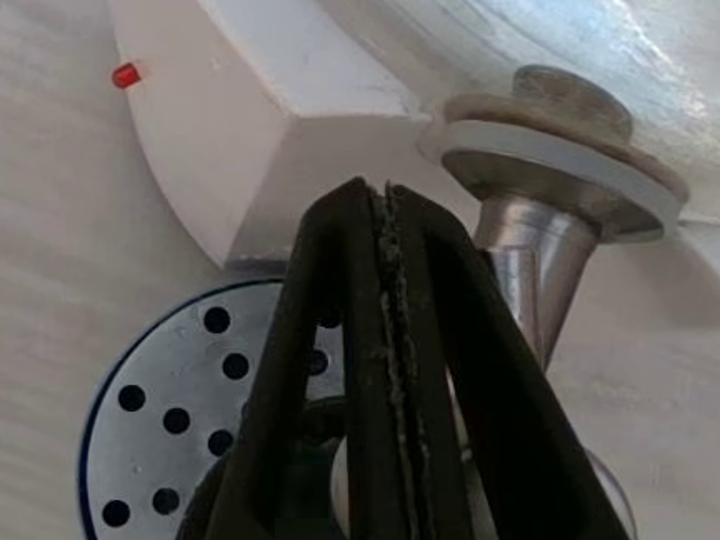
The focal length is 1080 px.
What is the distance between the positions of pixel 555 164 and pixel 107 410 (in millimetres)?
213

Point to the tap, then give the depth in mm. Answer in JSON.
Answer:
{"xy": [544, 259], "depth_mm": 144}

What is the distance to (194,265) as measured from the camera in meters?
0.373

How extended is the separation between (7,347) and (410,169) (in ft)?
0.806

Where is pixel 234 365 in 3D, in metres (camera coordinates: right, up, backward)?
(-0.039, -0.029, -0.326)

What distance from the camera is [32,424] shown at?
1.181ft

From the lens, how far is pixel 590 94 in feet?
0.455

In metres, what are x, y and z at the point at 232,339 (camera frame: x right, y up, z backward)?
(-0.039, -0.021, -0.324)

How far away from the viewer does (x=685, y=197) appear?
14.6 centimetres

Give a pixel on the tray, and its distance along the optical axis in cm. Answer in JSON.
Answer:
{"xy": [169, 414], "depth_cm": 32.1}

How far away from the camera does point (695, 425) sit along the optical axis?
15.72 inches

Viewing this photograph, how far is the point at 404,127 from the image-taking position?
0.478ft

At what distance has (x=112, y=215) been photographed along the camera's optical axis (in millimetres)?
371

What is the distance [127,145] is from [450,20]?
0.254 metres

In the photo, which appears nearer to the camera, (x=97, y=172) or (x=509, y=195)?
(x=509, y=195)

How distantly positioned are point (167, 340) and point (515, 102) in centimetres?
20.3

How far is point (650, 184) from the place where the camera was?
0.141 m
